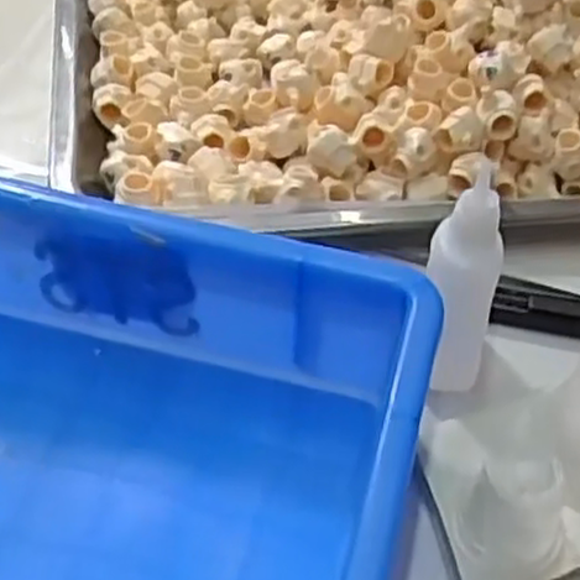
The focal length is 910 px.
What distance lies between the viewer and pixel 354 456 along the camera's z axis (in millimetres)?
324

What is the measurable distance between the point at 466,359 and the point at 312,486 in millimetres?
75

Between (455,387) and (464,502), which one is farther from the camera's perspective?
(455,387)

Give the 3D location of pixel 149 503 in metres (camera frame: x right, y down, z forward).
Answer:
(-0.047, 0.072, 0.308)

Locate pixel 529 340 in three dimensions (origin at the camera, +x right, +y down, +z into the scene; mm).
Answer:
(99, 21, 369)

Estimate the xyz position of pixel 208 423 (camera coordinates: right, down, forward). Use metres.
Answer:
(-0.030, 0.049, 0.336)

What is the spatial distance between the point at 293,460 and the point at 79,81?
23.2 centimetres

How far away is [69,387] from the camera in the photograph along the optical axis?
0.343 m

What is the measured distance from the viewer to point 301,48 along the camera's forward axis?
0.479 m

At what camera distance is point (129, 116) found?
1.421ft

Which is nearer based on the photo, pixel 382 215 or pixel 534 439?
pixel 534 439

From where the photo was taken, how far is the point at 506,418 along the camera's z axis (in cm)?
33.2

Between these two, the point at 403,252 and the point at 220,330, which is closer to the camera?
the point at 220,330

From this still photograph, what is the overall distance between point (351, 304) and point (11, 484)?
0.427 ft

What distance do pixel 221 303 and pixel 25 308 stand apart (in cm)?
8.4

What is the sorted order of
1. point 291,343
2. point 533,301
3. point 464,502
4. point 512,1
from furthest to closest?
point 512,1
point 533,301
point 291,343
point 464,502

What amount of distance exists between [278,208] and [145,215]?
86mm

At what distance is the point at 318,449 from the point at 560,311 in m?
0.121

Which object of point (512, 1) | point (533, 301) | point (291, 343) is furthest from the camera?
point (512, 1)

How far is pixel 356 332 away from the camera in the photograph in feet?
1.044

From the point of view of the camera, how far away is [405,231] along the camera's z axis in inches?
15.54

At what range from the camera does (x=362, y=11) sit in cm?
48.2

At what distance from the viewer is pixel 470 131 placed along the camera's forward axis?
1.296ft
